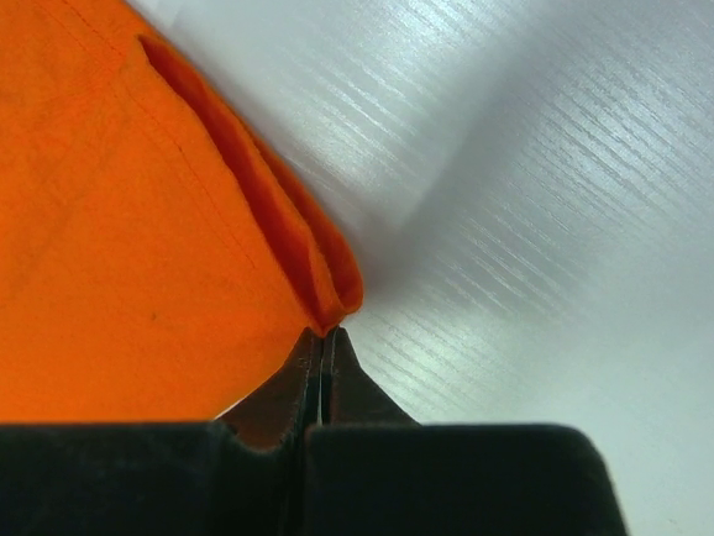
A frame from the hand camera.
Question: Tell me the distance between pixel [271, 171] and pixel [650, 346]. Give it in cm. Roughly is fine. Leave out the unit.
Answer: 13

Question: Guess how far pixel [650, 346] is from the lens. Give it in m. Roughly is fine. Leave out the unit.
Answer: 0.15

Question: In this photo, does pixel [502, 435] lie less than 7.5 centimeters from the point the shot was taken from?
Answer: yes

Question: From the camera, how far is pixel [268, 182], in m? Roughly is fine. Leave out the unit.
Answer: 0.15

